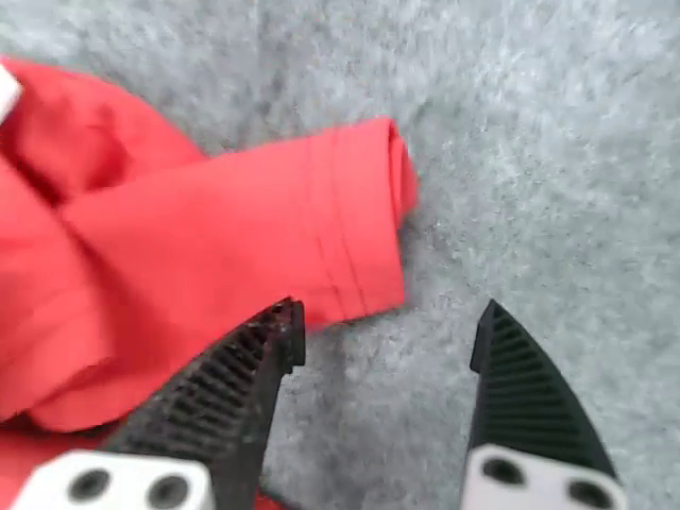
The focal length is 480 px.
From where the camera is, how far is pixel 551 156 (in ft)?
0.434

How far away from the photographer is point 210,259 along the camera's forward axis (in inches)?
5.40

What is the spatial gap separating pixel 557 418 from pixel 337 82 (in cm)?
9.7

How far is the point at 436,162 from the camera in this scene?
13.6 centimetres

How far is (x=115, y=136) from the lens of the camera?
0.457 ft

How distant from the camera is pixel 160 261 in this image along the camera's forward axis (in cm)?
13.6

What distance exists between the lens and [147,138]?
0.140 meters

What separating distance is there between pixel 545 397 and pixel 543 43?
0.291ft

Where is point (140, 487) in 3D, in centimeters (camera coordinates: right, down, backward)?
(-2.9, 3.5, -7.2)

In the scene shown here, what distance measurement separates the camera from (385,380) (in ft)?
0.518

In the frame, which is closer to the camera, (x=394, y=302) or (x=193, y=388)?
(x=193, y=388)

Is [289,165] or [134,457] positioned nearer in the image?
[134,457]

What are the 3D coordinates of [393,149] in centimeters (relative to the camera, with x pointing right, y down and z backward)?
(1.5, -2.5, -12.2)

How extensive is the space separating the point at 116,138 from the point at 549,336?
14.1cm

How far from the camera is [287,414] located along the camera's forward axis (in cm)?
16.6

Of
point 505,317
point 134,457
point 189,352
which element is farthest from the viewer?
point 189,352

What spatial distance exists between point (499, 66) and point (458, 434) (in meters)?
0.114

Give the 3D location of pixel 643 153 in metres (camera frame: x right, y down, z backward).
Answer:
(0.083, -0.026, -0.130)

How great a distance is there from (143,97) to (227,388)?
3.55 inches

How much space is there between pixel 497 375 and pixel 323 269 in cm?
5.5

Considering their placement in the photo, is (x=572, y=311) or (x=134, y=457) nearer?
(x=134, y=457)

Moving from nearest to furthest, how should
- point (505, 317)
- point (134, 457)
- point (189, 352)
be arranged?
point (134, 457)
point (505, 317)
point (189, 352)

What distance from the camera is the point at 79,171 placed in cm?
13.7
